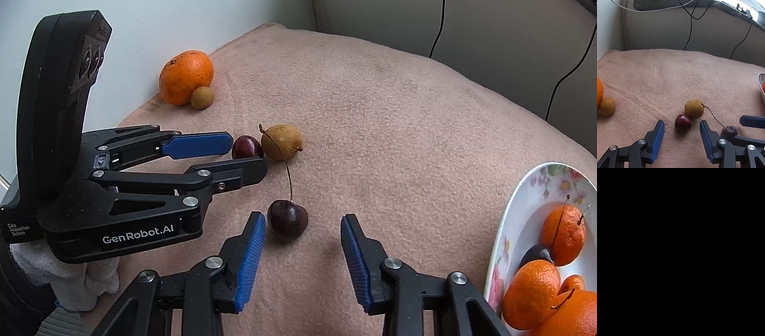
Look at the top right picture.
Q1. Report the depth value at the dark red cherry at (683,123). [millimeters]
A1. 116 mm

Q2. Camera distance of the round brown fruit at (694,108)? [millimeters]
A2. 125 mm

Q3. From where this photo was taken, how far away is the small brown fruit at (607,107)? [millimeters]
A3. 109 mm

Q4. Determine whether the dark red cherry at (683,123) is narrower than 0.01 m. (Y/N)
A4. N

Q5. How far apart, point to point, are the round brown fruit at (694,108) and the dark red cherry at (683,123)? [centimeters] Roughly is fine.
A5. 2 cm

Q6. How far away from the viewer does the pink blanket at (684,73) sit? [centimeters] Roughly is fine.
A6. 20 cm

